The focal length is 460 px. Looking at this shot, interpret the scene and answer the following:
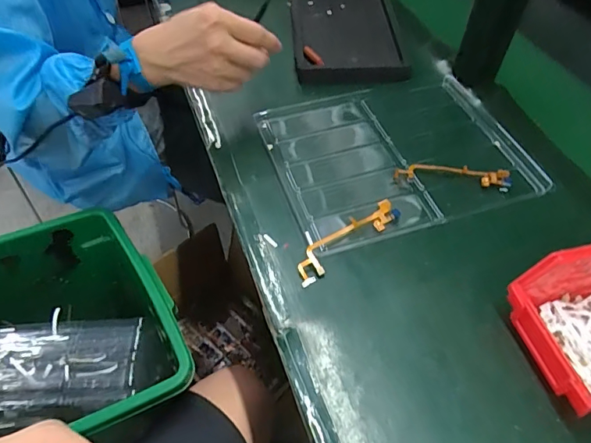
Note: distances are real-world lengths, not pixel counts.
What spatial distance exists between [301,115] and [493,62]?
0.270m

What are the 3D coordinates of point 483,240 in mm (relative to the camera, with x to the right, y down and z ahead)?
(188, 19, 456)

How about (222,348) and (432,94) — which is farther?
(222,348)

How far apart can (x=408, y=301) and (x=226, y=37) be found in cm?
32.2

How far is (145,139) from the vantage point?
0.872m

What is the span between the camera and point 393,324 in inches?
15.75

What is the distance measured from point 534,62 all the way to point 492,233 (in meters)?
0.283

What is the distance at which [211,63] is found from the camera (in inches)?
18.89

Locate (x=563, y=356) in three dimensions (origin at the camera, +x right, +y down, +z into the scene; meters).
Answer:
(0.202, 0.102, 0.344)

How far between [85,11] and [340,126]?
1.620ft

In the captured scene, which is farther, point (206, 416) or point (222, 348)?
point (222, 348)

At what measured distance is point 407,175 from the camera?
1.658ft

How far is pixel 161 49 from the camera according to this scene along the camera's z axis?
0.488 m

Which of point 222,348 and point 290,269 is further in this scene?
point 222,348

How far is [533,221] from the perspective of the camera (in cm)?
47.4

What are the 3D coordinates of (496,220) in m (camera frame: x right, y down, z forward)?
(0.208, -0.001, 0.473)

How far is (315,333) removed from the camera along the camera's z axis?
1.272 feet

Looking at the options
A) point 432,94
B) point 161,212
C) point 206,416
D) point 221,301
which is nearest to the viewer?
point 206,416

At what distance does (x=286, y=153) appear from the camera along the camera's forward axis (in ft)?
1.724

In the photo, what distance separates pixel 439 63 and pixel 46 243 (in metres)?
0.610

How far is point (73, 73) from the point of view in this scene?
0.552m

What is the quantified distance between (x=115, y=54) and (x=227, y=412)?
427mm

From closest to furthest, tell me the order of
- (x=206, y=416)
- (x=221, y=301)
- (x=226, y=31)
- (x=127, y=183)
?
(x=226, y=31) < (x=206, y=416) < (x=127, y=183) < (x=221, y=301)
